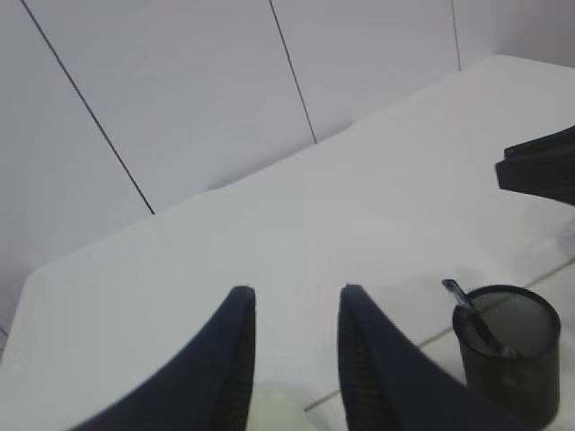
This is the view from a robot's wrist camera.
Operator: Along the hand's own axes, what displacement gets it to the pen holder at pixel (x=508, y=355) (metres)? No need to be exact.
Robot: Go 0.19 metres to the right, 0.19 metres down and 0.22 metres forward.
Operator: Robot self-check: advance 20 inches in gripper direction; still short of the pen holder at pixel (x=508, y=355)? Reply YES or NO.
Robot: NO
